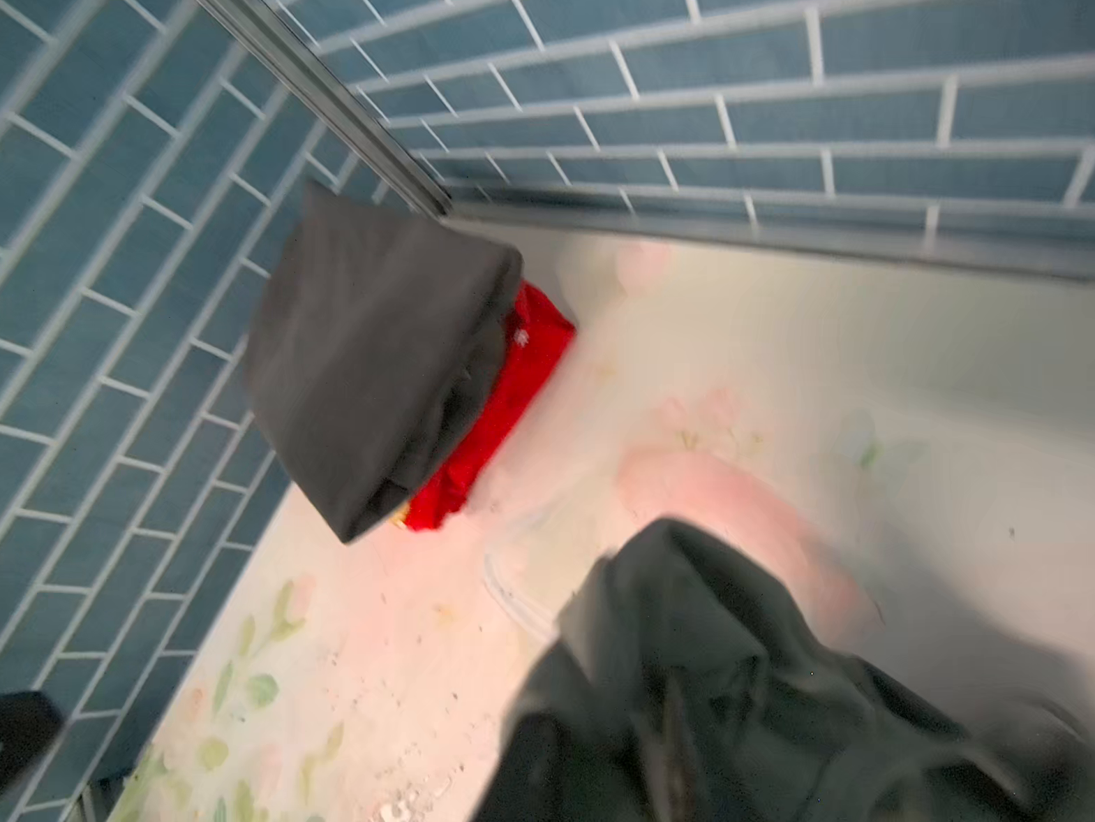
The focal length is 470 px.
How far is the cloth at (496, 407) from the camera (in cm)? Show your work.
Real size ≈ 19.5 cm
Edge pixels: (435, 528), (551, 303)
Size in pixels = √((551 - 435)² + (528 - 303)²) = 253 px
Distance = focal length · real size / size in pixels = 470 · 19.5 / 253 = 36.2 cm
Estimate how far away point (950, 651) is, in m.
0.227
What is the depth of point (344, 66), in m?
0.470
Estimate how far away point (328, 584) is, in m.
0.444
